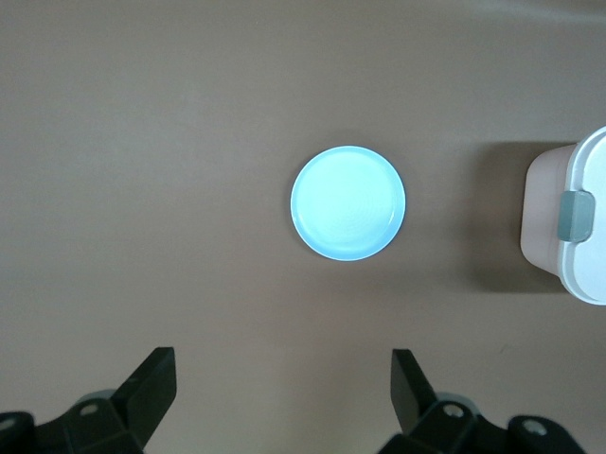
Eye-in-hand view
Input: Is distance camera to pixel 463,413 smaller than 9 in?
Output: yes
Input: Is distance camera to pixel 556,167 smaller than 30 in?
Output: yes
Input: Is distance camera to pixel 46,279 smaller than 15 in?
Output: no
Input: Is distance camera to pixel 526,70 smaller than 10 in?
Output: no
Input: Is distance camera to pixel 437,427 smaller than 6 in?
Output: yes
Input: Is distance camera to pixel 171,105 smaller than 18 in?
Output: no
